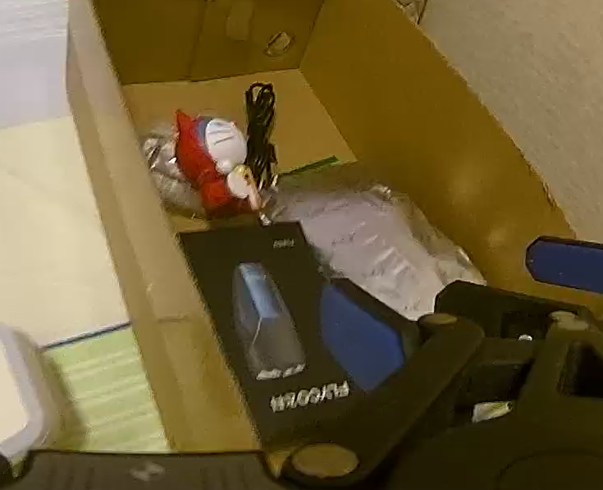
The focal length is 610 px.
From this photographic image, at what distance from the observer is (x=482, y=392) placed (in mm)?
99

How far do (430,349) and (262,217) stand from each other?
27.6cm

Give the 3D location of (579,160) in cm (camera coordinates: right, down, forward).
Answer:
(39.8, -9.9, 79.7)

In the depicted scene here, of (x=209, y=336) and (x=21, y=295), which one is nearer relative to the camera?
(x=209, y=336)

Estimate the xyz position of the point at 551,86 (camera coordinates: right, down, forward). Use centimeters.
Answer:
(36.3, -20.2, 79.5)

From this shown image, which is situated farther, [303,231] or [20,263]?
[303,231]

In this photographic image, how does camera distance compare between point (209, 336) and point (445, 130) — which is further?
point (445, 130)

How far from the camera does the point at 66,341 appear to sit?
1.068 ft

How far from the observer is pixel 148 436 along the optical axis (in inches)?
12.30

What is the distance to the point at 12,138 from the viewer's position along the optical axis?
0.388 m

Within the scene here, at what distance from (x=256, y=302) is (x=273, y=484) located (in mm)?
264

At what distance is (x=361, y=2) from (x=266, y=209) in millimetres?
172

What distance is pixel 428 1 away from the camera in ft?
2.995

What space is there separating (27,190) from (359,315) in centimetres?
31.3

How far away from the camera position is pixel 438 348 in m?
0.098

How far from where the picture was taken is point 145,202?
0.851ft

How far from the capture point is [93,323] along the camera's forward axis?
338 millimetres

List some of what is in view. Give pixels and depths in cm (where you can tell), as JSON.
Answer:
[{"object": "black product box", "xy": [267, 329], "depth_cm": 31.9}, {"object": "open cardboard box", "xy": [436, 74], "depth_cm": 38.1}, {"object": "clear plastic bag", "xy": [377, 238]}, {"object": "coiled black cable", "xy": [260, 125]}]
